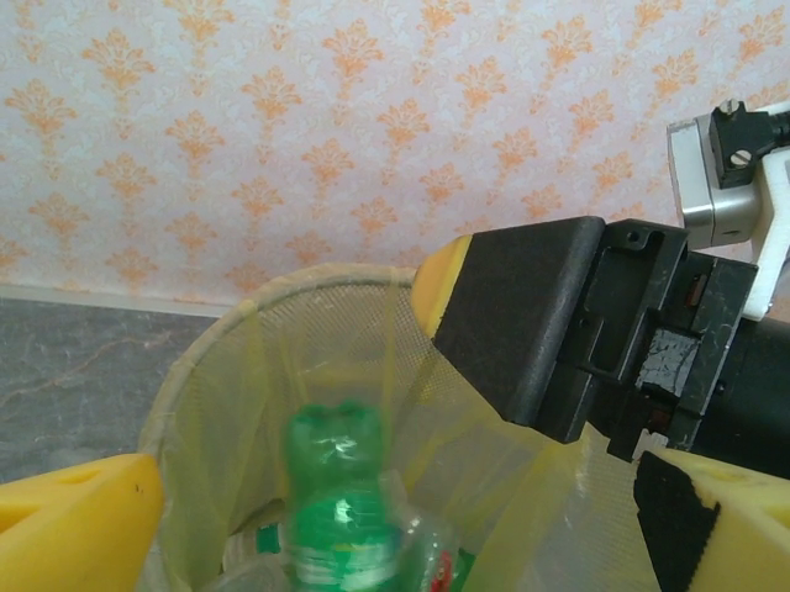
tool tip to the green bottle at x=340, y=493 along axis (centimeters) = 19.9
sideways and up-down gripper shift to the green bottle at x=340, y=493 (centimeters) = 4.2 to the left, 22.7 down
the bin at x=198, y=370 L/R of the gripper = left
